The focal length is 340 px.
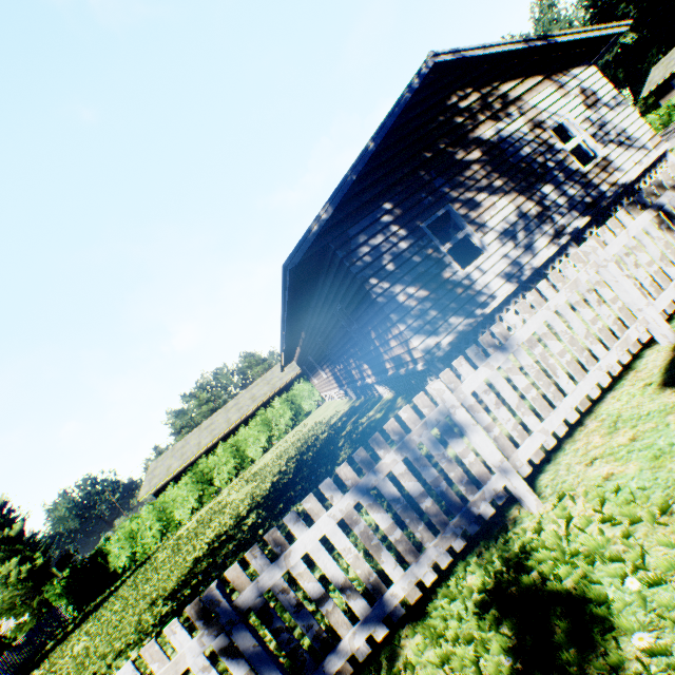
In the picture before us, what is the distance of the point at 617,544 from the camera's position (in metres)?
2.31

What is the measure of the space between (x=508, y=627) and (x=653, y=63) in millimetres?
85716

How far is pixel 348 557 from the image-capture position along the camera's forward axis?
9.21 feet

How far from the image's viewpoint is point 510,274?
8.19 metres

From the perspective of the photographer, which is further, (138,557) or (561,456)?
(138,557)

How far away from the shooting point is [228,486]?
24.8 m

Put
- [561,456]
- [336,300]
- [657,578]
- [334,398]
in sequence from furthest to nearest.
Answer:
1. [334,398]
2. [336,300]
3. [561,456]
4. [657,578]

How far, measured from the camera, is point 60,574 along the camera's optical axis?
80.0 ft

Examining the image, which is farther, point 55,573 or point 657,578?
point 55,573

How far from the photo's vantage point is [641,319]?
3691 mm

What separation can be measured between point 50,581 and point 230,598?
1286 inches

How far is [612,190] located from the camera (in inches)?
364

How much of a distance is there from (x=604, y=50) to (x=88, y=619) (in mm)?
31610

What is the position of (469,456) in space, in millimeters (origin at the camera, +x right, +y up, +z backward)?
(1229, -1102, -3135)

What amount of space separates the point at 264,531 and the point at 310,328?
8.15 m

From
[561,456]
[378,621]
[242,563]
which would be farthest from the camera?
[242,563]

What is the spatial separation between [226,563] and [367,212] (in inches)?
364

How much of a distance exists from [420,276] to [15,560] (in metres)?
33.9

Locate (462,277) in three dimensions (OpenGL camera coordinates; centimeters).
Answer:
(294, 140, -795)

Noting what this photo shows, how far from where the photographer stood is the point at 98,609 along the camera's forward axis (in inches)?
685

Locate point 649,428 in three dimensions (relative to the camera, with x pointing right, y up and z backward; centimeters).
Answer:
(271, -79, -293)

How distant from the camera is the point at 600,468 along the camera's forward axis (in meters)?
2.94

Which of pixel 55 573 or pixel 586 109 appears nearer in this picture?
pixel 586 109
